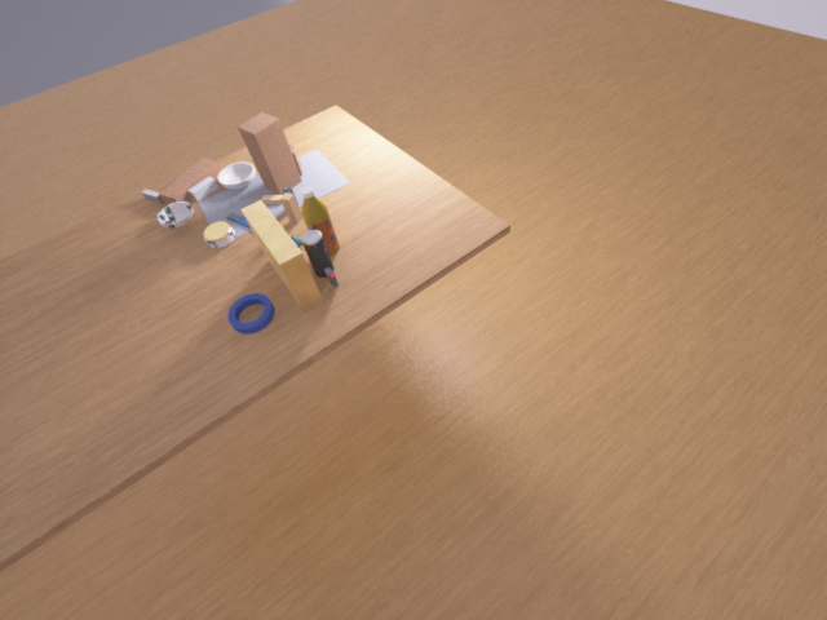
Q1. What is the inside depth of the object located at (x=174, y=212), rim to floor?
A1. 3 cm

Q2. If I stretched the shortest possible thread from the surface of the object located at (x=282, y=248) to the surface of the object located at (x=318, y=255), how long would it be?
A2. 3 cm

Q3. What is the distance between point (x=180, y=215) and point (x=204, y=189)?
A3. 12 cm

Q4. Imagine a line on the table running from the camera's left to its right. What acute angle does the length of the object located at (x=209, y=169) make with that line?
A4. 64 degrees

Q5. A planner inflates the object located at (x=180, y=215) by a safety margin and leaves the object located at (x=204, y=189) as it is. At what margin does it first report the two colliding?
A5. 4 cm

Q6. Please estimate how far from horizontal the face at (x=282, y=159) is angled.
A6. 90 degrees

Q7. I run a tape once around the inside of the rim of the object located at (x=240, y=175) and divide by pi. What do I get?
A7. 11 cm

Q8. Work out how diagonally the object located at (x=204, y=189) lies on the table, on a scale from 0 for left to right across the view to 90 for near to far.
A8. 53 degrees

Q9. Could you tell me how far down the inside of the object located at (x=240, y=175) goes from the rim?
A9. 3 cm

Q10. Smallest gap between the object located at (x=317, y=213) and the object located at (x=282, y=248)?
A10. 7 cm

